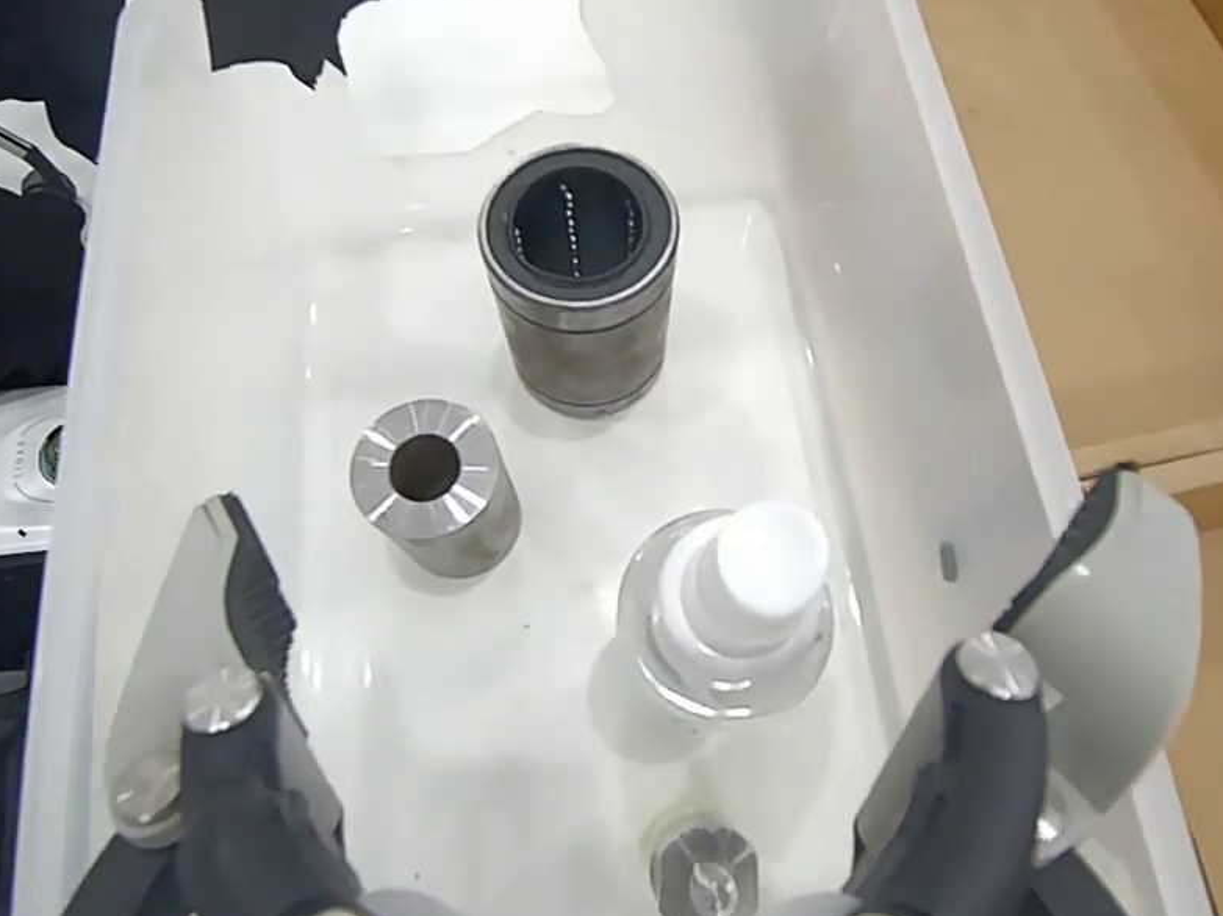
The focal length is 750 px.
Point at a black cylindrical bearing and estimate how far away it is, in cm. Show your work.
Location: (581, 232)
Opposite edges: (578, 147), (578, 415)
Size in the image = 415 − 147 = 268 px
Actual size ≈ 7.8 cm
Distance from the camera = focal length × actual size / size in the image = 750 × 7.8 / 268 = 21.8 cm
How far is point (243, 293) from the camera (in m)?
0.246
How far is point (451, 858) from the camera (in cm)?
20.1
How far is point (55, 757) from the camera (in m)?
0.121
